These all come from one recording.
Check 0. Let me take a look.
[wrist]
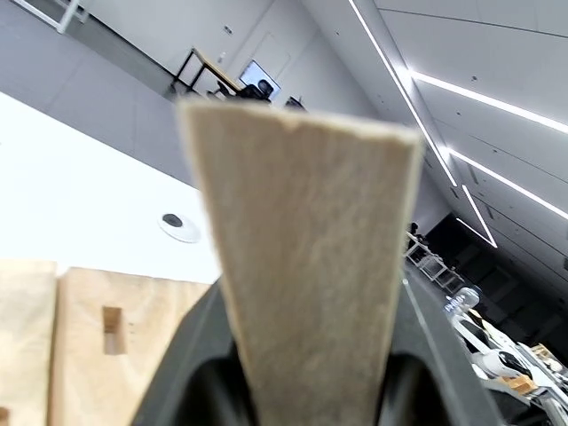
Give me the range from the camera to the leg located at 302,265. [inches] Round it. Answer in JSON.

{"answer_in": 2}

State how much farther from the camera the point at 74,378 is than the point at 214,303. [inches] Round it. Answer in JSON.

{"answer_in": 4}

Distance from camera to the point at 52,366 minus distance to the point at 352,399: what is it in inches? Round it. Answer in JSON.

{"answer_in": 4}

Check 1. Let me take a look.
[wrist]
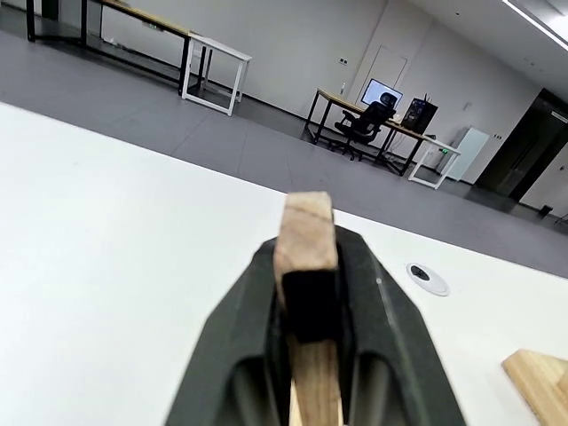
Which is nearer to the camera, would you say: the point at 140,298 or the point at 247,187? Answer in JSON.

{"answer": "point at 140,298"}

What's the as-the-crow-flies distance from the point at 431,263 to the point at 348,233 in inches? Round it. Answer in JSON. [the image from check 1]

{"answer_in": 16}

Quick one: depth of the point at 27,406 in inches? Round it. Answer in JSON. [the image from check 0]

{"answer_in": 6}

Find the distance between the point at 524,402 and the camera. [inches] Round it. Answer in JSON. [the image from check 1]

{"answer_in": 10}

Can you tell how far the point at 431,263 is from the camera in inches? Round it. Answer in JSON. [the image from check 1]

{"answer_in": 17}

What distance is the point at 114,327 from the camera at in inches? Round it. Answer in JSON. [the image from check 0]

{"answer_in": 8}

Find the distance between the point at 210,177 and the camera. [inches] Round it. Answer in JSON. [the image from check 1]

{"answer_in": 16}

